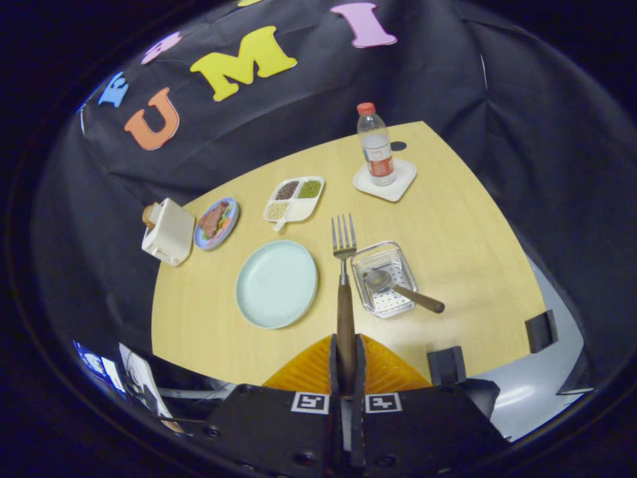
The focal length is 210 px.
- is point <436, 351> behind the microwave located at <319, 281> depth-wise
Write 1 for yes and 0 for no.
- Microwave not found
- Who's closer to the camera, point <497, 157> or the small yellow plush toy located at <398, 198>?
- Not found
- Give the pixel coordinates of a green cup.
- Not visible
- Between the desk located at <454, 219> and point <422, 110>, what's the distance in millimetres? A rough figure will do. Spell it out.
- Six hundred fifty-two millimetres
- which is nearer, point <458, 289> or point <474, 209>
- Point <458, 289>
